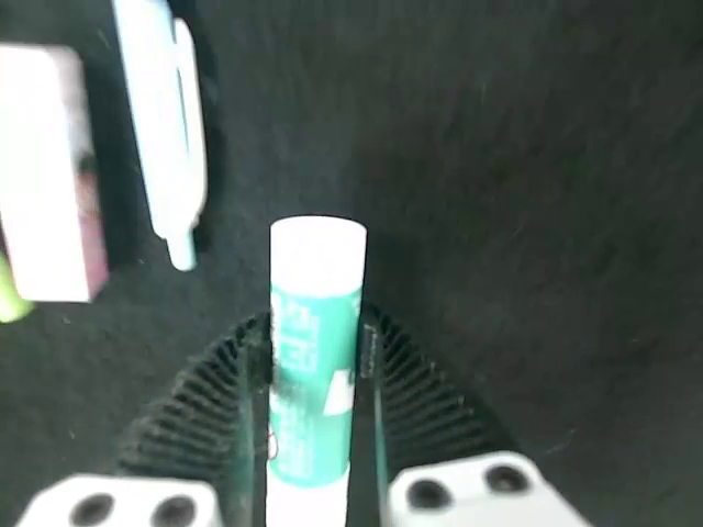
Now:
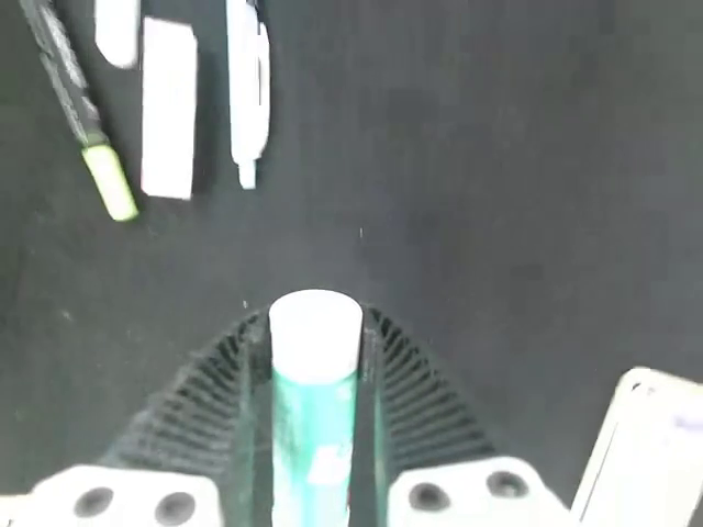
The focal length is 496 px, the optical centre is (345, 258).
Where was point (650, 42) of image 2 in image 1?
out of view
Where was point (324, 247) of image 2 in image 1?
hidden
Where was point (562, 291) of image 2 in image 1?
[661, 411]
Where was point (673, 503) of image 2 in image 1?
out of view
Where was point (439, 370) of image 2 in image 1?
on the gripper
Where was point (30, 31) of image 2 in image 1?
out of view
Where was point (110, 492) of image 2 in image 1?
on the gripper
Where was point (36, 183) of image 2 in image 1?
out of view
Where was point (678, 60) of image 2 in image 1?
out of view
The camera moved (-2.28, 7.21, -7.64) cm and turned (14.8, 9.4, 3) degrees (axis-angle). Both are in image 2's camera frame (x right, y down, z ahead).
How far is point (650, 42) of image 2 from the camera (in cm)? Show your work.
Same point in image 1: out of view, so can't triangulate
Depth ≈ 22.8 cm
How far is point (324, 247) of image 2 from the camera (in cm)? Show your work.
Same point in image 1: hidden, so can't triangulate
Depth ≈ 21.6 cm
